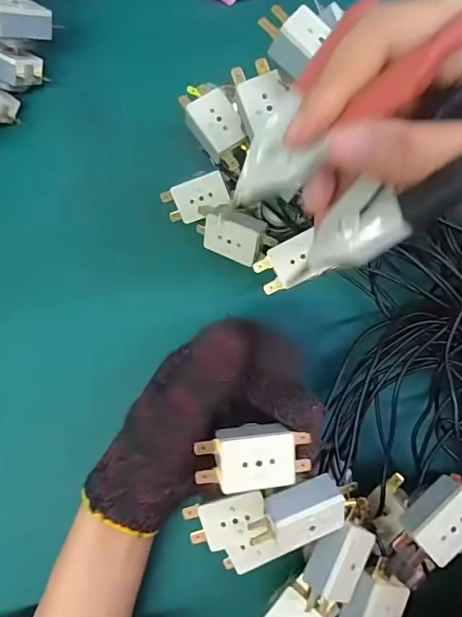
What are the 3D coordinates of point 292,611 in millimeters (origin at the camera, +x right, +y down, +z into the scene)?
(34, 166, 245)

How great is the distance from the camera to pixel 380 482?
0.28m

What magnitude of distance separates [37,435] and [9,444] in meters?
0.04

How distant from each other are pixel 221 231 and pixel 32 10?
0.19 meters

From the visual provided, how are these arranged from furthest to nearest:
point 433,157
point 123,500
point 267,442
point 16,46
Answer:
point 16,46, point 123,500, point 267,442, point 433,157

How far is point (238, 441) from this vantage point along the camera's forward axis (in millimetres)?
222

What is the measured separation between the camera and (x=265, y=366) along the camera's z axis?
247 mm

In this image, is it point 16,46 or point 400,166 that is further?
point 16,46

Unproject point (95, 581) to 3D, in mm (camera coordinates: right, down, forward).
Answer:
(-78, 158, 260)

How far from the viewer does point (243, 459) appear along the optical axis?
22.2 centimetres

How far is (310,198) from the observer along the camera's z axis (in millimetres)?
170

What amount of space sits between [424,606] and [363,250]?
321mm

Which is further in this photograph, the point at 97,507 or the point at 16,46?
the point at 16,46

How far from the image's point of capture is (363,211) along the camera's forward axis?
16.2 centimetres

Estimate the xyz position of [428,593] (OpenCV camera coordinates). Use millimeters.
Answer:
(151, 216, 338)

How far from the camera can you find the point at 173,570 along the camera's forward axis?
0.31 m

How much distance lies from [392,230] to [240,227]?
14.4cm

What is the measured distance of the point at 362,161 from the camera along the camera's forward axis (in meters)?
0.14

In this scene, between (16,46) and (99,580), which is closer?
(99,580)

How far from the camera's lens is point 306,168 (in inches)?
6.22

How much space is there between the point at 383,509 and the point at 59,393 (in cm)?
47.5

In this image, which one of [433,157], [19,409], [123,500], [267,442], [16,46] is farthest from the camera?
[19,409]

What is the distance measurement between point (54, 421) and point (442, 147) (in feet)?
1.99
